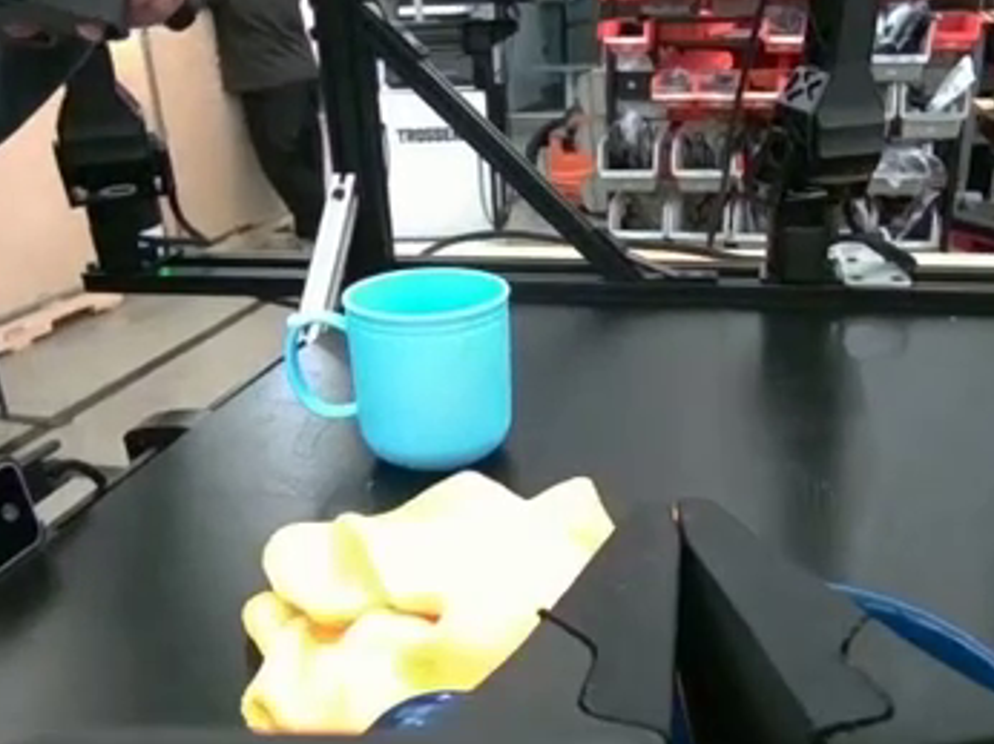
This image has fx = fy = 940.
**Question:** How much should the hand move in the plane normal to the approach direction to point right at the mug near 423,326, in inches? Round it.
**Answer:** Left: 4 in, down: 3 in.

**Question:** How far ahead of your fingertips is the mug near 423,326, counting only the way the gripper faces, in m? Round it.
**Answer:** Approximately 0.35 m.

